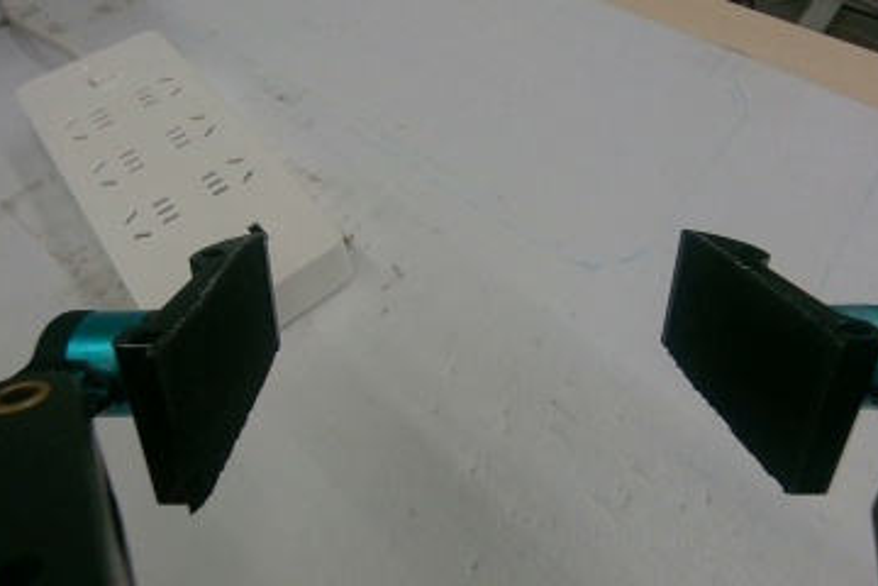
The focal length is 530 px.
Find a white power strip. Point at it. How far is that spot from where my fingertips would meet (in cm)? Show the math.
Where the fingertips would meet: pixel (470, 323), depth ≈ 11.2 cm
White power strip: pixel (176, 177), depth ≈ 25.3 cm
Ahead = object depth - fingertip depth = 25.3 - 11.2 = 14.1 cm
Right of the fingertips ≈ -13.0 cm
Down from the fingertips ≈ -6.2 cm
Straight-line distance = sqrt(ahead^2 + right^2 + down^2) = sqrt(14.1^2 + (-13.0)^2 + (-6.2)^2) = 20.2 cm
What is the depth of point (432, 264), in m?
0.255
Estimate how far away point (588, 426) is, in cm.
21.0
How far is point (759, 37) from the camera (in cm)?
35.5
